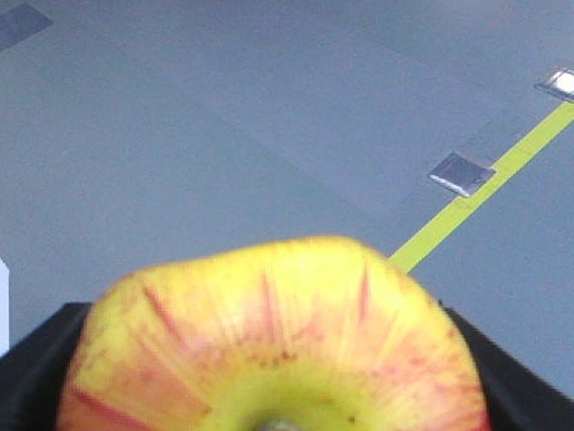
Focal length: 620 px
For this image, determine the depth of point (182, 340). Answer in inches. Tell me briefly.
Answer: The camera is separated from point (182, 340) by 3 in.
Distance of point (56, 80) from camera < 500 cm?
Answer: Yes
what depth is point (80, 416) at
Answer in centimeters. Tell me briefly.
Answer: Looking through the camera, point (80, 416) is about 9 cm away.
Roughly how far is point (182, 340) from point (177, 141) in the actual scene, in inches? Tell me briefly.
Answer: The direct distance between point (182, 340) and point (177, 141) works out to 68 in.
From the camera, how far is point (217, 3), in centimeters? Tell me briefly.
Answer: From the lens, point (217, 3) is about 225 cm away.
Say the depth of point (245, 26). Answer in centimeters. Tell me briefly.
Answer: The estimated depth of point (245, 26) from the camera is 213 cm.
